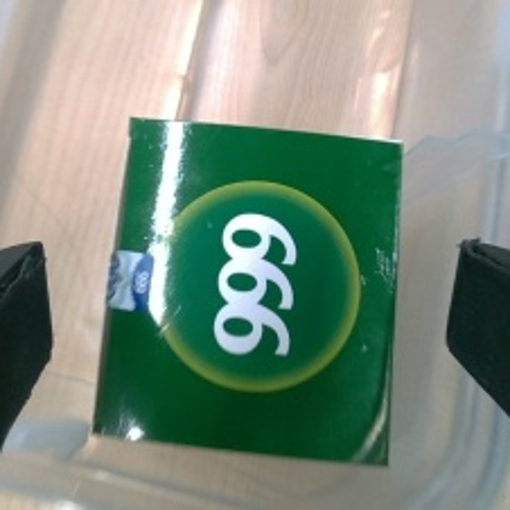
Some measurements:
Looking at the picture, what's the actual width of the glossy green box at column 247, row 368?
7.4 centimeters.

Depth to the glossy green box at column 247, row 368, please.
12.5 centimeters.

